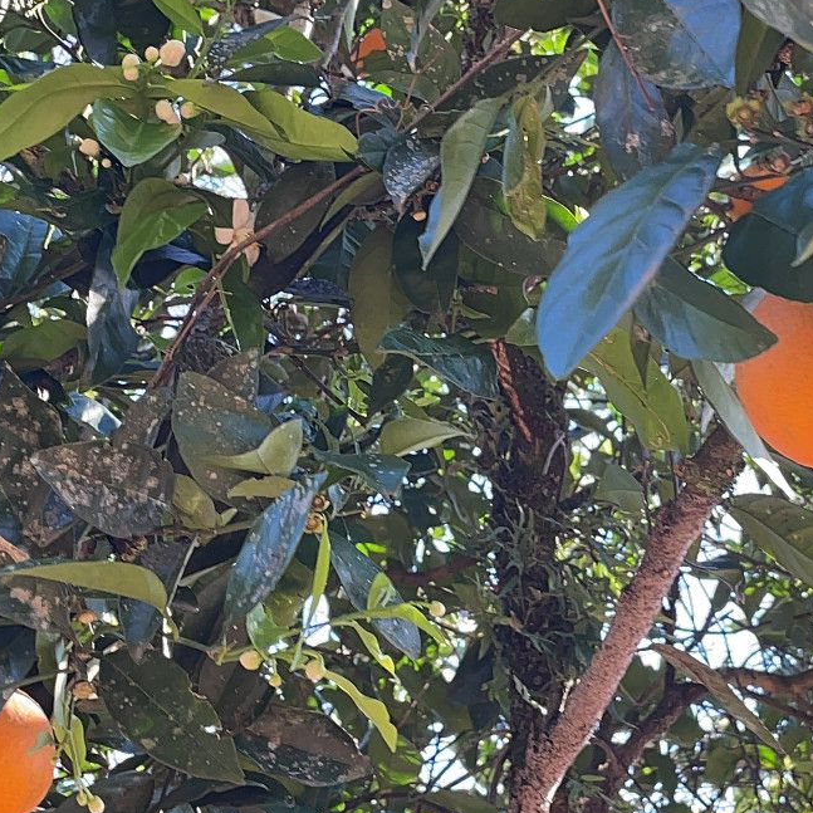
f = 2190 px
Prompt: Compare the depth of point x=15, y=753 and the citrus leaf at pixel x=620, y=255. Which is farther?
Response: point x=15, y=753

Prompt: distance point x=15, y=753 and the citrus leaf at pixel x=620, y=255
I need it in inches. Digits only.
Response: 17.0

